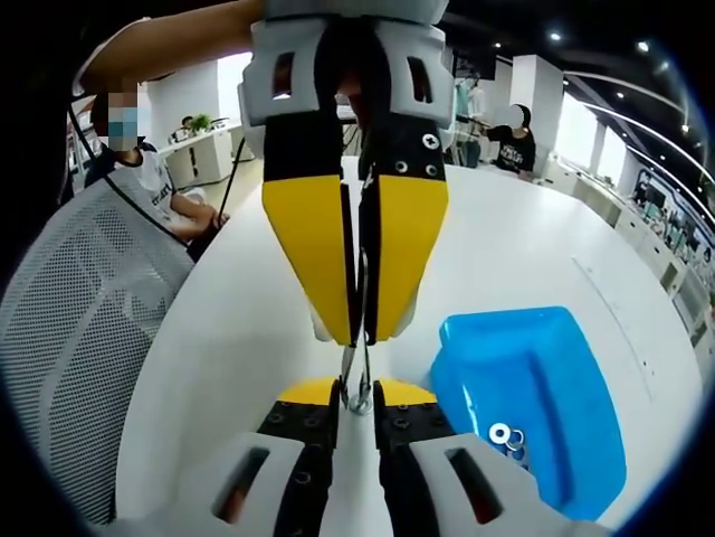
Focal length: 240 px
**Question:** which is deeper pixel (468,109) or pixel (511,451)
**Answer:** pixel (468,109)

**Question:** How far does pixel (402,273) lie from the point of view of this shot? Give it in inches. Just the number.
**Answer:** 2.6

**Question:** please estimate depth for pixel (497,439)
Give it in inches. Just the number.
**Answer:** 4.3

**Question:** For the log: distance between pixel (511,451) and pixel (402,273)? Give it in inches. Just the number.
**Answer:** 6.1

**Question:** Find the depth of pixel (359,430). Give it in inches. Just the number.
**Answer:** 4.9

